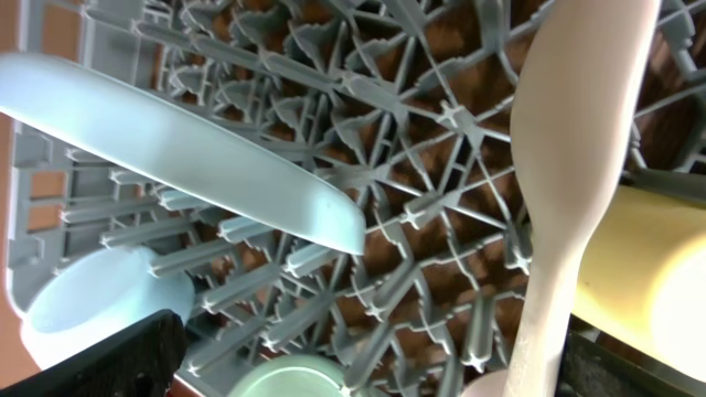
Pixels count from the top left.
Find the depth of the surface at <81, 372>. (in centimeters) 6.1 centimeters
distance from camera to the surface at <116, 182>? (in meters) 0.365 meters
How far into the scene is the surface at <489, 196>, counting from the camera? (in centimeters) 23.4 centimeters
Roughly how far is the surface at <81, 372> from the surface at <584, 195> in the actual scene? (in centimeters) 10.7 centimeters
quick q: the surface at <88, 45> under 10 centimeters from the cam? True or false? false
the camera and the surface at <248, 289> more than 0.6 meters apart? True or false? false
